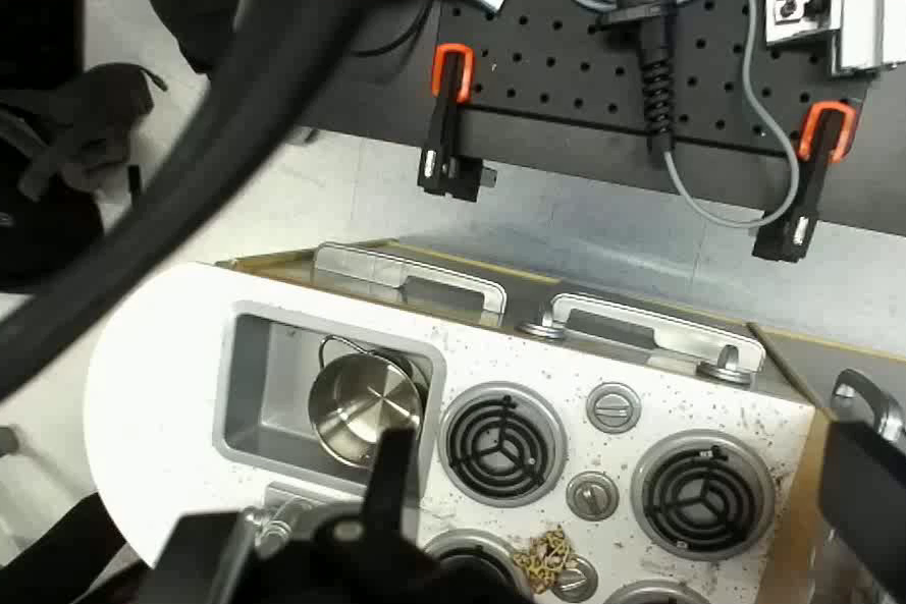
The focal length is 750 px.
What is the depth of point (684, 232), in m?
1.26
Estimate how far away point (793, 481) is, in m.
0.71
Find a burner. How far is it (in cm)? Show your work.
Location: (703, 487)
Edges: (633, 495), (773, 495)
Size in pixels = 773 − 633 = 140 px
True size ≈ 13.2 cm
Depth = focal length × true size / size in pixels = 750 × 13.2 / 140 = 70.7 cm
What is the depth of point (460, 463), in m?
0.79
